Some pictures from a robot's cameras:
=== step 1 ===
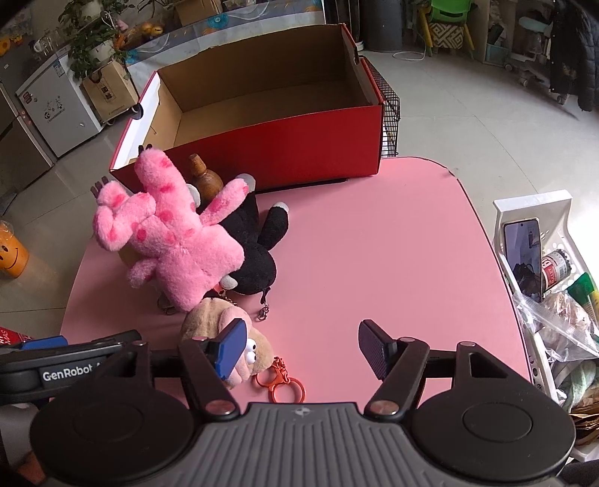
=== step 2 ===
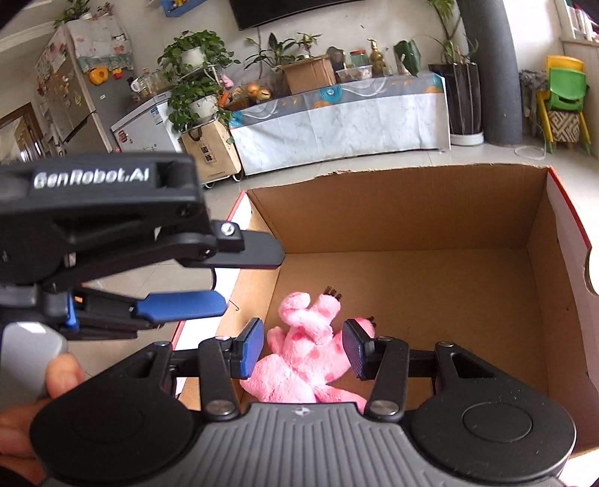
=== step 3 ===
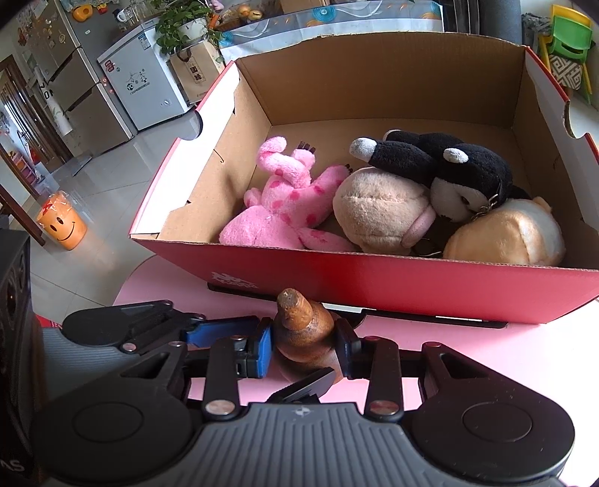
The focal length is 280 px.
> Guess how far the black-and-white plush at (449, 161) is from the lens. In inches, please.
5.9
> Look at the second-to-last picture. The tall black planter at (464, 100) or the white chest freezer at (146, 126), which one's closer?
tall black planter
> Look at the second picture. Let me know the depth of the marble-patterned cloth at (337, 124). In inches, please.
51.7
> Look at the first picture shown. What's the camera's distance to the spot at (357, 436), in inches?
1.8
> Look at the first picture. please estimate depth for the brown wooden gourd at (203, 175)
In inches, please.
10.1
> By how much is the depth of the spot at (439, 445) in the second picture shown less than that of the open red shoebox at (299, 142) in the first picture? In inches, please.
9.0
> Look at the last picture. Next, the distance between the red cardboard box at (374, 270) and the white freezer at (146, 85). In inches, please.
75.1
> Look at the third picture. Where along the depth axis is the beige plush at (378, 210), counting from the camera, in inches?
6.7
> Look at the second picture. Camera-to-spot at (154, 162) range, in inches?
2.7
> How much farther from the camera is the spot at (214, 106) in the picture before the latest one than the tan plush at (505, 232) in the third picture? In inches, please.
49.5
